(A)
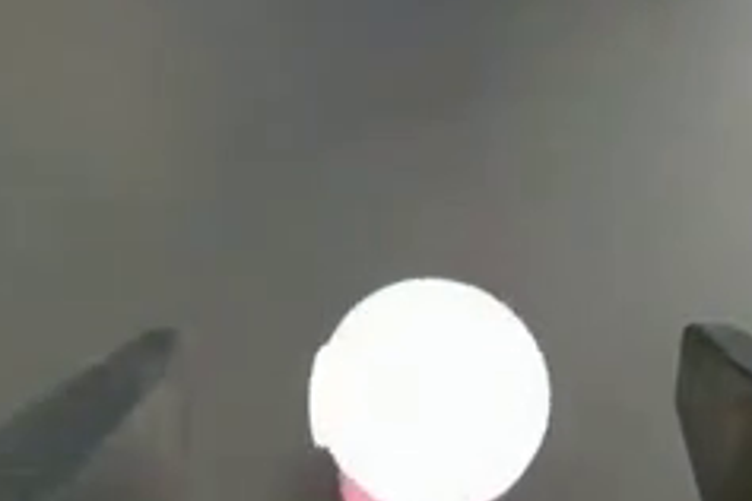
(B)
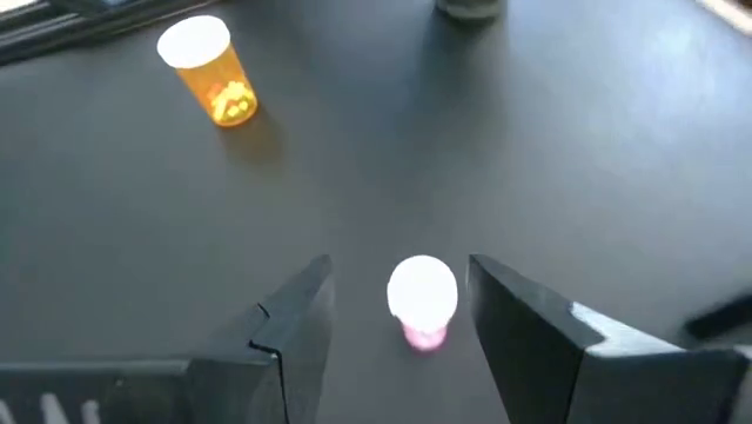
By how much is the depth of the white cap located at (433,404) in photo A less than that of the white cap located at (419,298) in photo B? 2.9 centimeters
